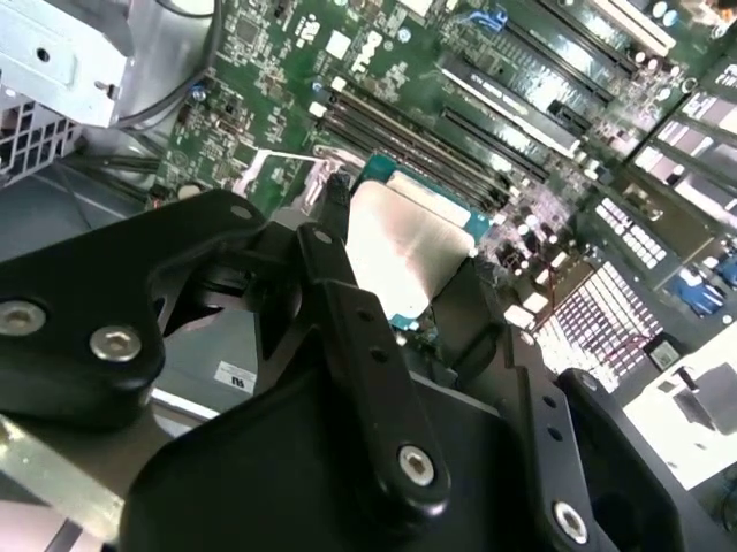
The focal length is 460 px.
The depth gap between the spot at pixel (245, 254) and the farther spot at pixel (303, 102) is 208 millimetres.
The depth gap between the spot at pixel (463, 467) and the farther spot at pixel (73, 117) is 162 millimetres.
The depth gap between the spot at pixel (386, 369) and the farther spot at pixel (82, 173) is 279 millimetres.
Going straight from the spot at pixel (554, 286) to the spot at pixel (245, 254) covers 309 millimetres.
